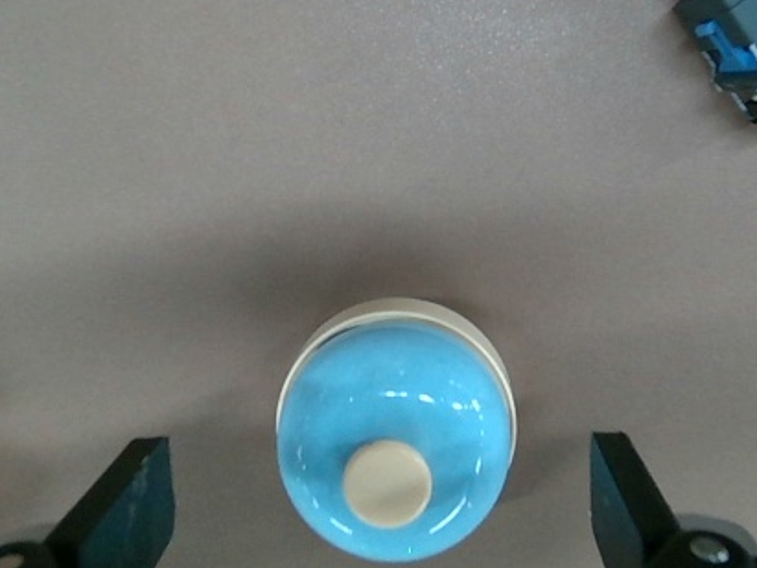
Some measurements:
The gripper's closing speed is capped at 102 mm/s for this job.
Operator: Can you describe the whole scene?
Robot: A glossy blue dome with a cream knob and a cream rim sits on a plain grey-brown surface, between two dark gripper fingers. Part of a dark and blue object shows in the top right corner.
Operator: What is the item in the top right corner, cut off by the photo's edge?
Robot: It is a dark object with a bright blue part, but too little of it shows to say exactly what it is.
Operator: For this image, determine the depth of the smooth blue domed bell at 396,450.
Robot: The smooth blue domed bell at 396,450 is at a depth of 157 millimeters.
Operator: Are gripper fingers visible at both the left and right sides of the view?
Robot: Yes, one on each side.
Operator: The smooth blue domed bell at 396,450 — how wide is it in reality?
Robot: To grasp the smooth blue domed bell at 396,450, the gripper must open about 58 millimeters.
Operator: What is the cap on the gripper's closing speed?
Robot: 102 mm/s.
